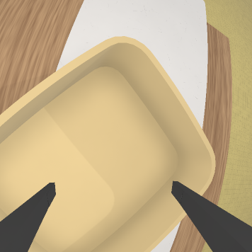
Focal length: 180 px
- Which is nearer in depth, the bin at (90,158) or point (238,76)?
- The bin at (90,158)
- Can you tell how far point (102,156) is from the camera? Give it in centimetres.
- ~22.0 cm
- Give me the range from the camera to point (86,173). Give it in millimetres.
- ~211 mm
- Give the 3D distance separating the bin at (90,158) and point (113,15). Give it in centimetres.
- ~21.3 cm
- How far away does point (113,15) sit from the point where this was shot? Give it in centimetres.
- ~24.0 cm
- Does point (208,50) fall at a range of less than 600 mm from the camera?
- Yes
